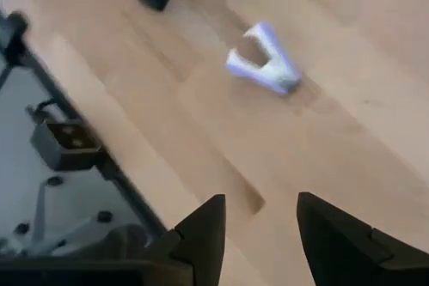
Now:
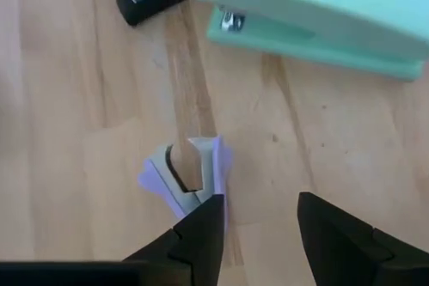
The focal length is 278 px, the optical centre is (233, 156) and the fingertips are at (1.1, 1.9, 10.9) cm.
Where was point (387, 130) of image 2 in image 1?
out of view
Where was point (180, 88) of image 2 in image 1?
[216, 23]
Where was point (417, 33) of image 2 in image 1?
out of view
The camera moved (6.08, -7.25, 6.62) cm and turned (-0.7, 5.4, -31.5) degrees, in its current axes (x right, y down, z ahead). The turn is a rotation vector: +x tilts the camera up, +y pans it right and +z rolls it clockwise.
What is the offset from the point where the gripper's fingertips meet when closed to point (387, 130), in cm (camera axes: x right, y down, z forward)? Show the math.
Same point in image 1: out of view, so can't triangulate
Depth by eye ≈ 14.3 cm
Right of the camera = (x - centre x) * depth / focal length = (387 - 233) * 14.3 / 278 = 7.9 cm
Down from the camera = (y - centre y) * depth / focal length = (130 - 156) * 14.3 / 278 = -1.3 cm
From the fingertips = (right, down, depth) - fingertips = (7.9, -1.3, 14.3) - (1.1, 1.9, 10.9) = (6.8, -3.2, 3.4) cm
If I closed now, would that point be between the fingertips? no
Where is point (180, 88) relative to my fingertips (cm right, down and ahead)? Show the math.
Same point in image 1: (216, 23)
Lens distortion: small
Without the rotation = (216, 23) rotated by (0.7, -5.4, 31.5) degrees = (264, 23)
Shift in x = 264 - 180 = 84 px
Pixels from centre = 264 - 233 = 31 px
Depth = (focal length * move right - pixels from centre * move ahead) / shift = (278 * 6.08 - 31 * 6.62) / 84 = (1690.24 - 205.22) / 84 = 1485.02 / 84 = 17.7 cm
Right of the camera = (x - centre x) * depth / focal length = (180 - 233) * 17.7 / 278 = -3.4 cm
Down from the camera = (y - centre y) * depth / focal length = (88 - 156) * 17.7 / 278 = -4.3 cm
From the fingertips = (right, down, depth) - fingertips = (-3.4, -4.3, 17.7) - (1.1, 1.9, 10.9) = (-4.5, -6.2, 6.8) cm
If I closed now, would that point be between the fingertips? no
